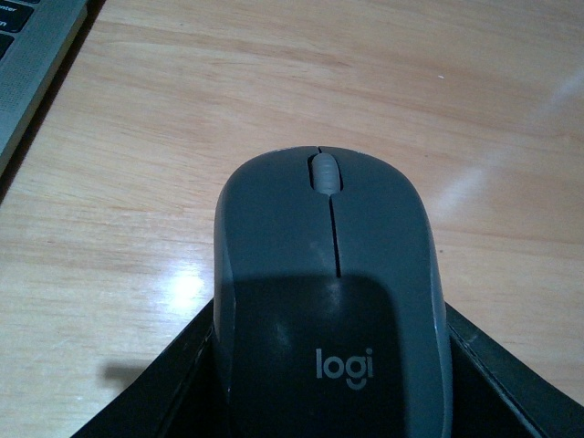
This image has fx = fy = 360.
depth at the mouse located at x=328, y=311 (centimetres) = 7
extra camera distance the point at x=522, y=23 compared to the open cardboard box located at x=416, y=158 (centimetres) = not in frame
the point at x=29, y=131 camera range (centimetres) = 13
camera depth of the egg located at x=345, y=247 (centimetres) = not in this picture
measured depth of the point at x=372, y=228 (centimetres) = 8
